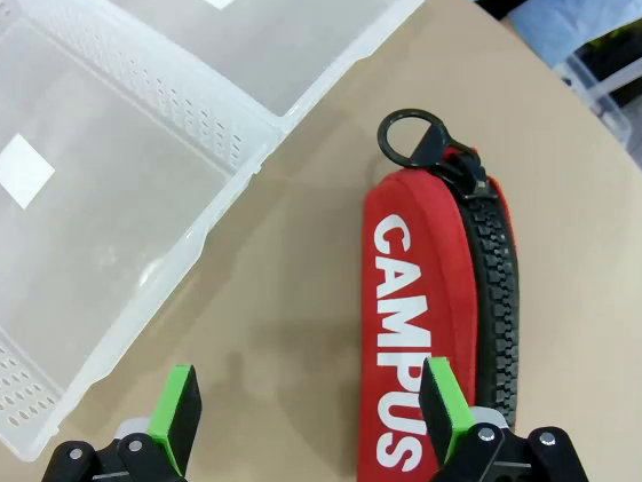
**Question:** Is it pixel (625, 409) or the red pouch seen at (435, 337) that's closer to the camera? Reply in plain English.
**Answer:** The red pouch seen at (435, 337).

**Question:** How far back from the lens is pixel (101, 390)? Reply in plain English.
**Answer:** It's roughly 22.7 cm from the lens.

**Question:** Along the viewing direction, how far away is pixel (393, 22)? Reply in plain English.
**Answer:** Roughly 23.1 cm from the viewpoint.

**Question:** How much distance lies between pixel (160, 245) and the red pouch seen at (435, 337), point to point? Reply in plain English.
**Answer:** It's about 17.2 cm.

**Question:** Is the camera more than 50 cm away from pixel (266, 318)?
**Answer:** no

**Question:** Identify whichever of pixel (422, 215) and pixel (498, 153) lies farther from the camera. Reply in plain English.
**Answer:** That would be pixel (498, 153).

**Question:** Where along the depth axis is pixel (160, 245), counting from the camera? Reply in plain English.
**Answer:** 24.8 cm.

